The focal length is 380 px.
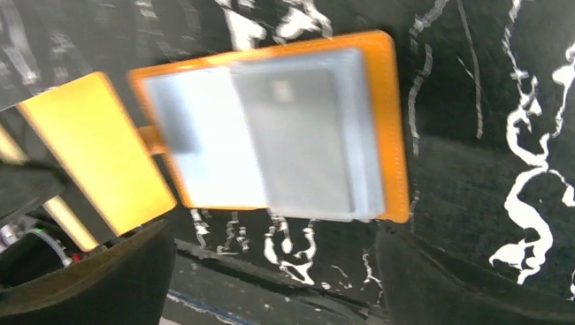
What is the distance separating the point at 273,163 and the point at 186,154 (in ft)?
0.209

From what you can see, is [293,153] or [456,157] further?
[293,153]

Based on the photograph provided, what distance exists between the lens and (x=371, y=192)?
20.5 cm

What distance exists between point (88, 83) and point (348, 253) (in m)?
0.180

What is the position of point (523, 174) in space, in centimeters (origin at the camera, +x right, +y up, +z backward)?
(10.7, -0.5, -17.6)

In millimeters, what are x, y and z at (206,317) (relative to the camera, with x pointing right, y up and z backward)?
(-84, -162, -391)

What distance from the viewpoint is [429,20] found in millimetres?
159

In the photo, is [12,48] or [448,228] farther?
[12,48]

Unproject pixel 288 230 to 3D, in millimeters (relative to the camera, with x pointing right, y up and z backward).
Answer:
(1, -48, -266)

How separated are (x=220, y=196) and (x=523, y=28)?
18.6 cm

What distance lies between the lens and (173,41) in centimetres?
22.0

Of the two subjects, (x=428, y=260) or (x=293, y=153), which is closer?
(x=428, y=260)

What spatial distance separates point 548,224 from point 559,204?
1.3 cm

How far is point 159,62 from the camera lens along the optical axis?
23.4 cm

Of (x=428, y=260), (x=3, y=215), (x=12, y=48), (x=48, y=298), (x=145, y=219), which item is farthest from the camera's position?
(x=12, y=48)

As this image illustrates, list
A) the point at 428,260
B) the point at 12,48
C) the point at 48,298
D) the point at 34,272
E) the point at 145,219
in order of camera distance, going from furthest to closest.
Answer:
the point at 34,272
the point at 12,48
the point at 145,219
the point at 428,260
the point at 48,298

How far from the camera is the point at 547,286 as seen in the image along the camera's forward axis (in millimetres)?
201

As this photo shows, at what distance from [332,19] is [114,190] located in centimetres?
13.0

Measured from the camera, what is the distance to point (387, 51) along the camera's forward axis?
166 mm

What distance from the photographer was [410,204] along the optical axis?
0.211 m

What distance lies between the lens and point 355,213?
0.214m

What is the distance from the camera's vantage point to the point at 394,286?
129mm

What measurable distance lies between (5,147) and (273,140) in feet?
0.412
